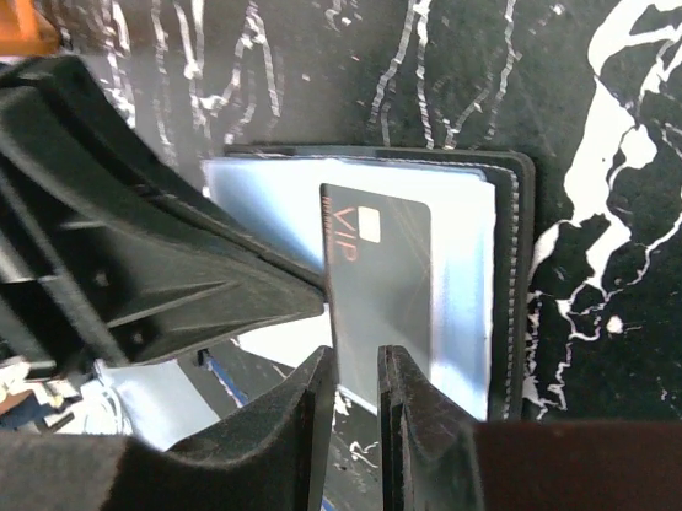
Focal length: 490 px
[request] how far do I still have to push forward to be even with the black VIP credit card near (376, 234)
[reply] Looking down the gripper's axis, the fingertips are behind the black VIP credit card near (376, 234) by 34 mm.
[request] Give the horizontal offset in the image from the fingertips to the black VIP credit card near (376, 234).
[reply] Centering the tool tip on the black VIP credit card near (376, 234) calls for a sideways translation of 7 mm to the right.
